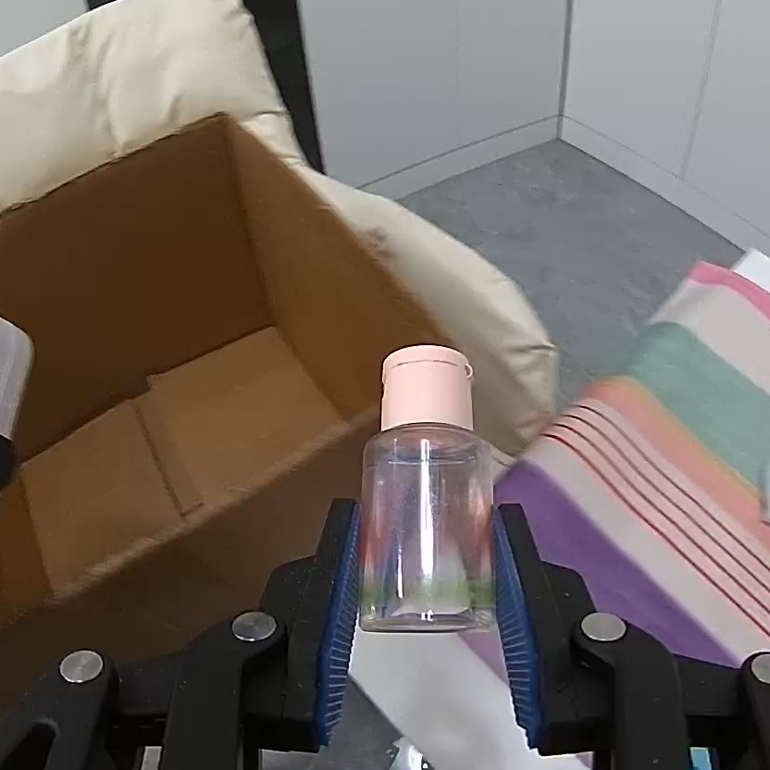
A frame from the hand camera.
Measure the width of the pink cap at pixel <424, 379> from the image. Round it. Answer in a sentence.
The pink cap at pixel <424, 379> is approximately 2 cm in width.

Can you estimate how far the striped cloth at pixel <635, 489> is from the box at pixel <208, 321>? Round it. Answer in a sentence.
Measured point to point, the box at pixel <208, 321> and the striped cloth at pixel <635, 489> are 37 cm apart.

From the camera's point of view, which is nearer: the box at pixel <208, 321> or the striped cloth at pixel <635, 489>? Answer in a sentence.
Of the box at pixel <208, 321> and the striped cloth at pixel <635, 489>, the camera is closer to the striped cloth.

